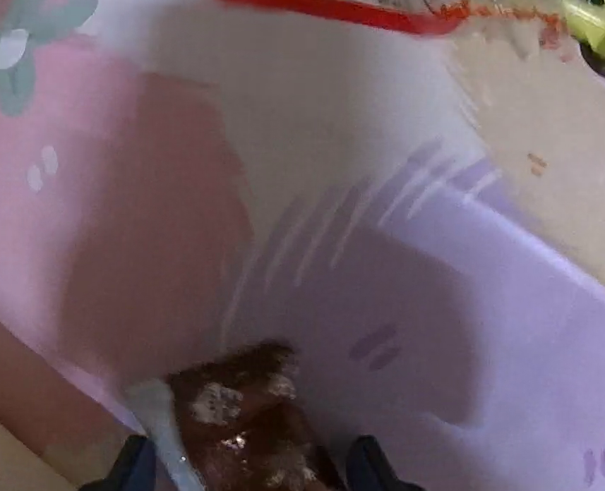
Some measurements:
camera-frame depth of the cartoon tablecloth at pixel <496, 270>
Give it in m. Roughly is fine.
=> 0.12 metres
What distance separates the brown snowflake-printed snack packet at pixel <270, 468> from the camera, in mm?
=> 106 millimetres
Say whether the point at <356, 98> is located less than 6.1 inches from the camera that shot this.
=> yes
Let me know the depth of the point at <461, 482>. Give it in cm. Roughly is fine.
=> 11 centimetres
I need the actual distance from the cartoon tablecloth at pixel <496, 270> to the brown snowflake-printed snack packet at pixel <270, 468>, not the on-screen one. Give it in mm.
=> 85 millimetres
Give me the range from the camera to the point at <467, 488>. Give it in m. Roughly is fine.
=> 0.11 metres
